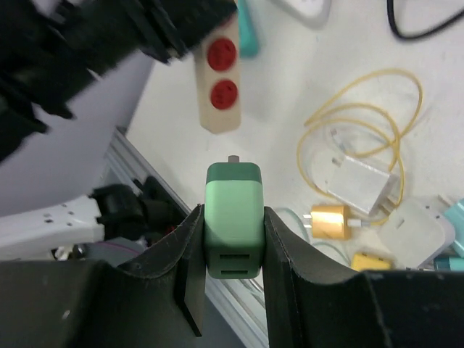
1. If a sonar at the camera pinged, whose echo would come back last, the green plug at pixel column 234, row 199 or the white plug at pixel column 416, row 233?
The white plug.
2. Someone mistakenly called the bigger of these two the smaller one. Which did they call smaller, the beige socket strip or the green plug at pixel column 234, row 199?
The beige socket strip.
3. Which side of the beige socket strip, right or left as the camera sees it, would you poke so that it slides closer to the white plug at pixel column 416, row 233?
Left.
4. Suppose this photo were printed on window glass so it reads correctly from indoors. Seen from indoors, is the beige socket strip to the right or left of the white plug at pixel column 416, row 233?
Left.
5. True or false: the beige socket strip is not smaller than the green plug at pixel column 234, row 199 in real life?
True.
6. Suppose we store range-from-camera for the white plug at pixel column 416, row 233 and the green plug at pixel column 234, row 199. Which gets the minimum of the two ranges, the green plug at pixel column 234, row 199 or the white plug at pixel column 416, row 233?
The green plug.
